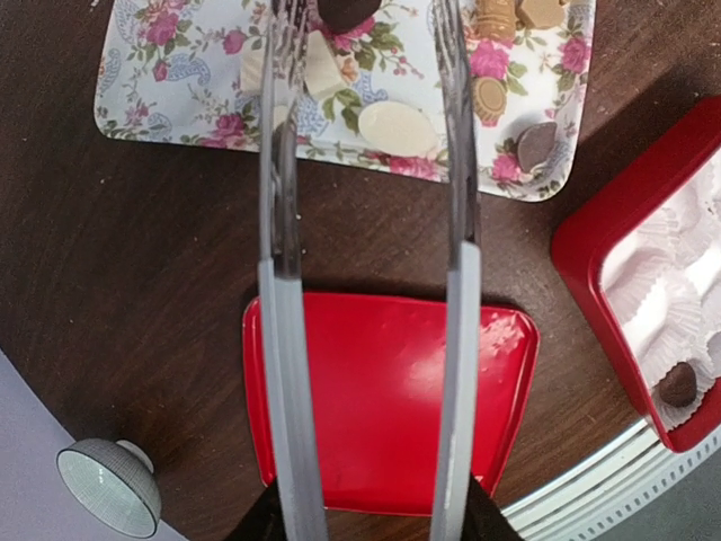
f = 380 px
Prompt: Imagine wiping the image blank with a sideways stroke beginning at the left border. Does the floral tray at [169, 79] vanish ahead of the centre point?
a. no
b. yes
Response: b. yes

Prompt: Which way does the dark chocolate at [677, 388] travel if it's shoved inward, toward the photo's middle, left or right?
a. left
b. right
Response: a. left

